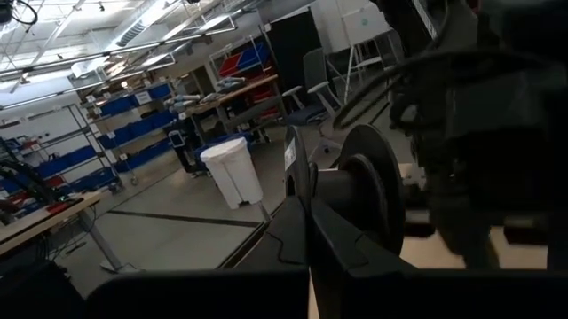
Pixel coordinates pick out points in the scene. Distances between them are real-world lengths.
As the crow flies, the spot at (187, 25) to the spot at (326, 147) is 4.09 m.
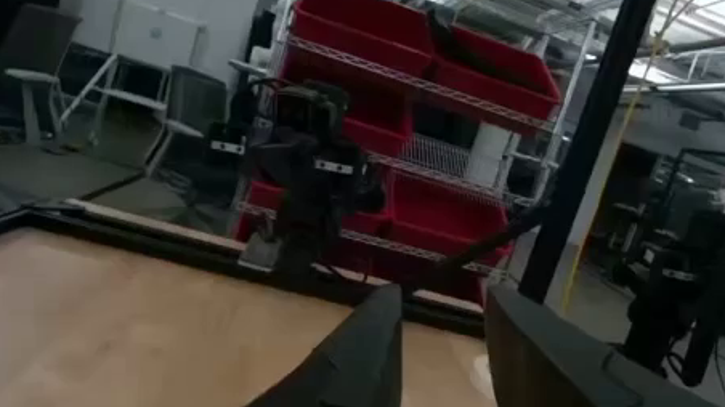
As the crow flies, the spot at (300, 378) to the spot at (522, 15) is 4.24 m.
